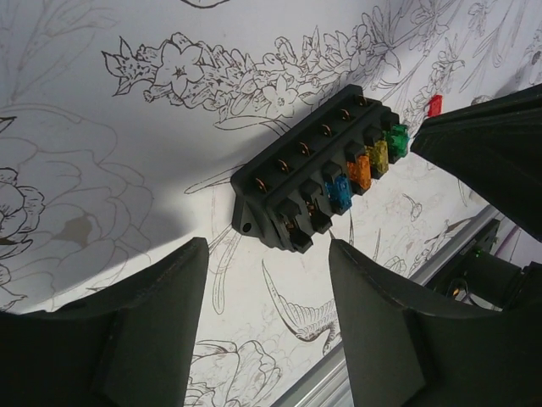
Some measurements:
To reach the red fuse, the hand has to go right.
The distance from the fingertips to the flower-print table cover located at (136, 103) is 8 cm.
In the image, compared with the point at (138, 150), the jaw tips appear lower.
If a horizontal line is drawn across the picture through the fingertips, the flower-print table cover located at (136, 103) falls above it.
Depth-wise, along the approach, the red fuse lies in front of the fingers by 15 cm.
